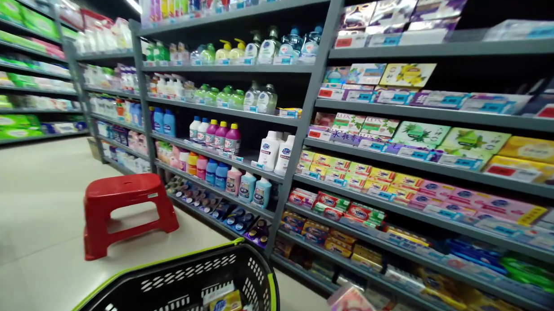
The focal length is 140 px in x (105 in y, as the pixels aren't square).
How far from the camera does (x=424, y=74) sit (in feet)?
0.974

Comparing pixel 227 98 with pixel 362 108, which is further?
pixel 227 98

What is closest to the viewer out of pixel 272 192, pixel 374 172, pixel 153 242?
pixel 374 172

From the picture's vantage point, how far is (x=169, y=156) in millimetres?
1164

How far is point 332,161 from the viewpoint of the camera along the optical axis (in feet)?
1.640

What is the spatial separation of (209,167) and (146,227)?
2.214 ft

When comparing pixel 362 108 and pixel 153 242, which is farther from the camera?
pixel 153 242

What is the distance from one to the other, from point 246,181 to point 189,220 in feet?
2.508

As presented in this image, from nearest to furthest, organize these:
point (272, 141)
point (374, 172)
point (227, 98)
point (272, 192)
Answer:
point (374, 172), point (272, 141), point (227, 98), point (272, 192)

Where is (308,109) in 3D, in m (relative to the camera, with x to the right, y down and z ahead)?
(0.105, -0.205, 0.460)

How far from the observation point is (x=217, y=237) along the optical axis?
105.7 cm

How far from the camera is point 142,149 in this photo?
4.508ft

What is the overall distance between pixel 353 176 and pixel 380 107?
30.2cm

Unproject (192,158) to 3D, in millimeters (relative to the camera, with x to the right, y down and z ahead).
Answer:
(-545, 30, 1009)

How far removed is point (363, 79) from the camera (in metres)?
0.370

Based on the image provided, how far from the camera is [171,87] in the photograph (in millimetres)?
911

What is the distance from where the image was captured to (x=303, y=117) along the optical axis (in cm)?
47.7

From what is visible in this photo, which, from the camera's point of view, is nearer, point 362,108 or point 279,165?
point 362,108

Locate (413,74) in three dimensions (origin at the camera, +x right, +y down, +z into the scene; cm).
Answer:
(34.0, -26.8, 30.6)

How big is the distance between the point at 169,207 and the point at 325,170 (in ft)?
3.779

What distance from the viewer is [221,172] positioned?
2.834 feet

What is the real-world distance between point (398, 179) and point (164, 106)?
156.3cm

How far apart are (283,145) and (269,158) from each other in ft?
0.343
